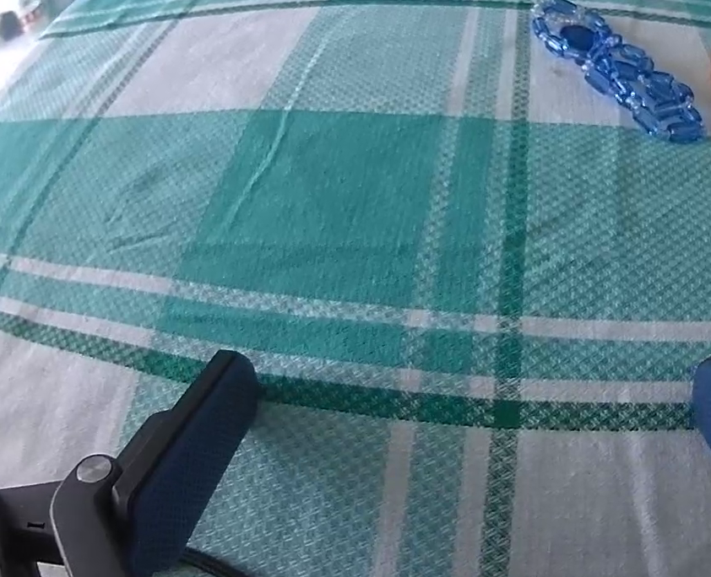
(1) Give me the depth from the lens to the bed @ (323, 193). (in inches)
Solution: around 5.9 inches
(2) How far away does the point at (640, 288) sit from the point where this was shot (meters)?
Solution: around 0.115 meters
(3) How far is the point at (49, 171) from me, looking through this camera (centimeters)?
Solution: around 18.2 centimeters
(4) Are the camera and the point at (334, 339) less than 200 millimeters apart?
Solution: yes
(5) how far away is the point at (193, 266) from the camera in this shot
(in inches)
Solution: around 5.7 inches
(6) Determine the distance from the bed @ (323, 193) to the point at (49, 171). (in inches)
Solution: around 4.8 inches
